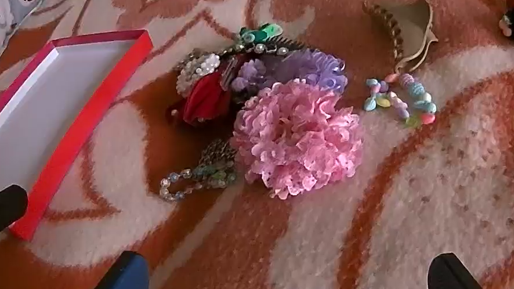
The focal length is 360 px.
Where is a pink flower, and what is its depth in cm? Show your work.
Location: (293, 140)
Endpoints: (237, 157), (355, 114)
Span in the image = sqrt((355 - 237)^2 + (157 - 114)^2) = 126 px
Actual span ≈ 9.1 cm
Depth = focal length * actual span / span in the image = 360 * 9.1 / 126 = 26.0 cm
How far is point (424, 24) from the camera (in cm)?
30.5
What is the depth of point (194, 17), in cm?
44.9
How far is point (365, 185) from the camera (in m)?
0.236
